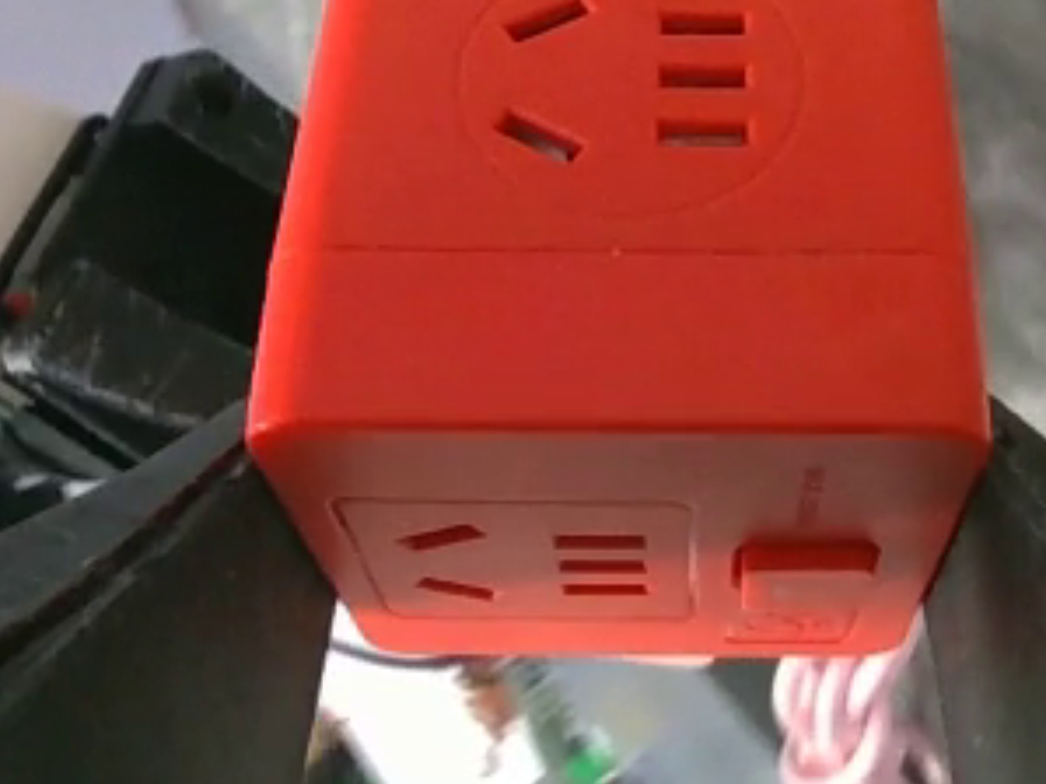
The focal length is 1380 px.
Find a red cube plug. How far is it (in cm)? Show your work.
Pixel: (606, 218)
Edge pixels: (271, 274), (974, 274)
Apparent span = 974 − 271 = 703 px
Actual span ≈ 5.8 cm
Depth = focal length × actual span ÷ apparent span = 1380 × 5.8 ÷ 703 = 11.4 cm
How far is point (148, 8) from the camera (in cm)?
79.6
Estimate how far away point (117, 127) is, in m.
0.271
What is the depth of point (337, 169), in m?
0.118
